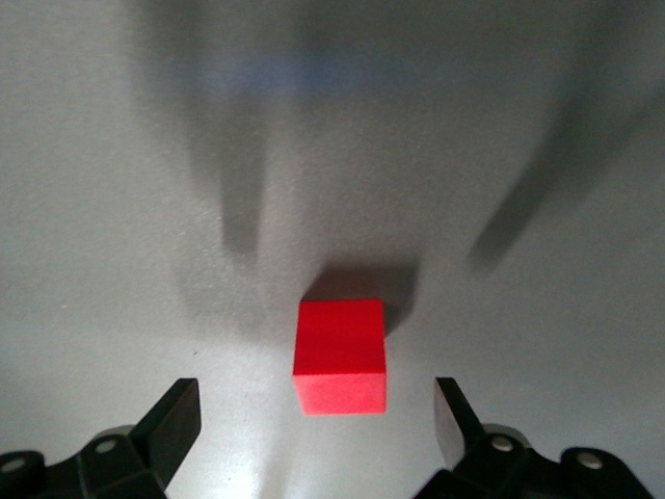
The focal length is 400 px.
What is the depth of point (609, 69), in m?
0.101
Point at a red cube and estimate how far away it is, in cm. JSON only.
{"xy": [340, 374], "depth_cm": 14.4}
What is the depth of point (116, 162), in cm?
12.3
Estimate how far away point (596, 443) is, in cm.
26.7
